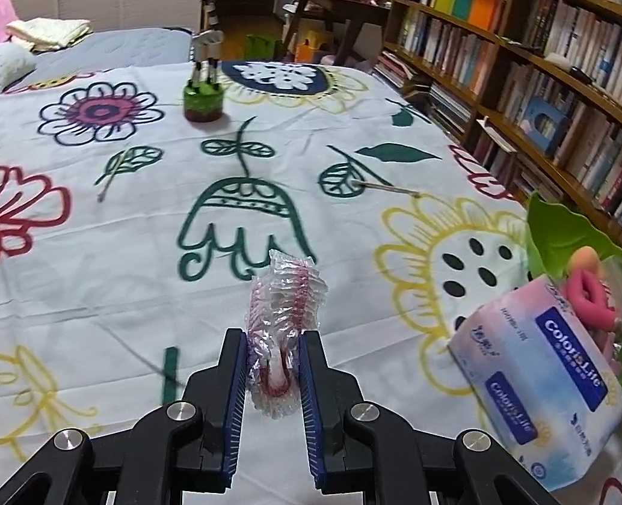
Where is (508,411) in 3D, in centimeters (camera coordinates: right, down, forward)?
(11.7, 9.1, 17.9)

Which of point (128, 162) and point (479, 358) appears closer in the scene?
point (479, 358)

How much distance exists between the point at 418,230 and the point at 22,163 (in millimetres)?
367

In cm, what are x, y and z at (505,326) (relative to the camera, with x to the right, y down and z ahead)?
(11.2, 4.2, 18.9)

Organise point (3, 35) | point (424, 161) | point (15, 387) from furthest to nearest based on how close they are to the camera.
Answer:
point (3, 35)
point (424, 161)
point (15, 387)

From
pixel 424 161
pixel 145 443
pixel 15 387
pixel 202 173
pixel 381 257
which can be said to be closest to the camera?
pixel 145 443

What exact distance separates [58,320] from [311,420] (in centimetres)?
17.8

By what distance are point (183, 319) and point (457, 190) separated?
11.80 inches

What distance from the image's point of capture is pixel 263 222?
0.895 feet

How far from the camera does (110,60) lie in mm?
1405

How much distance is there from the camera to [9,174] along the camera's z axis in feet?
0.81

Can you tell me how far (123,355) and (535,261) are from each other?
29.8 centimetres

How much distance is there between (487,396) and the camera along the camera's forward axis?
197 mm

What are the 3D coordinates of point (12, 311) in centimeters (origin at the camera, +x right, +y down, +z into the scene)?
(-18.2, 3.8, 17.2)

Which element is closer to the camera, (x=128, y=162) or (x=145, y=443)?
(x=145, y=443)

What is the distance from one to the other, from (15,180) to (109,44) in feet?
6.34

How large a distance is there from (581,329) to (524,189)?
3.309 feet

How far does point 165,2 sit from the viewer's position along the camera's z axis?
264.8cm

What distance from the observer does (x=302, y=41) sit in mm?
2549

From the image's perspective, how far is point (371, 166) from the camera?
1.178 ft

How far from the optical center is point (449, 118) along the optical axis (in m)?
1.30

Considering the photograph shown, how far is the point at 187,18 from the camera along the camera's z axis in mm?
2837

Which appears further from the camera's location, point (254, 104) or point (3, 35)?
point (3, 35)
